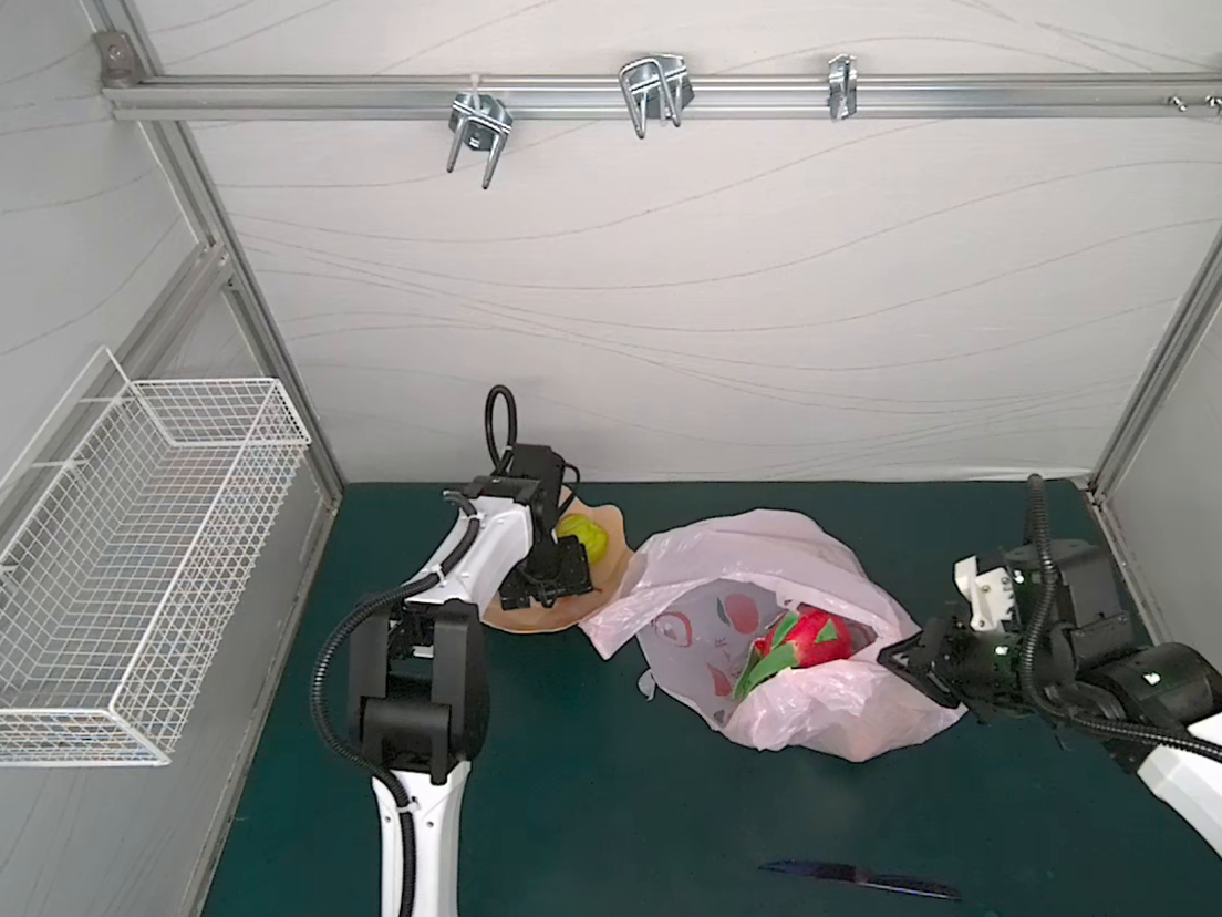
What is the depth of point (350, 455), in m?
1.23
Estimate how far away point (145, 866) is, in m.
0.83
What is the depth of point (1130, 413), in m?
1.17
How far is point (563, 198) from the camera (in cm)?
93.2
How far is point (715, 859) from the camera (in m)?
0.87
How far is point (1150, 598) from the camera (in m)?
1.17
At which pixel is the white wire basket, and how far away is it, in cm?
(169, 493), 78.7 cm
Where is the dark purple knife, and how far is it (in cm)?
(831, 871), 87.3 cm
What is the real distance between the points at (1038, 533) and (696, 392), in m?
0.66
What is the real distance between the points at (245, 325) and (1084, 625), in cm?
101.0
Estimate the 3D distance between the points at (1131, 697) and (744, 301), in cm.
68.5
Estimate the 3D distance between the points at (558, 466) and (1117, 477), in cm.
87.5
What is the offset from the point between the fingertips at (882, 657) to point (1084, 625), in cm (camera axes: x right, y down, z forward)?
9.5, -4.6, -19.5
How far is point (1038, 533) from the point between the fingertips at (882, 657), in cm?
22.9
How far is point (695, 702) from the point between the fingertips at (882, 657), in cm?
23.8
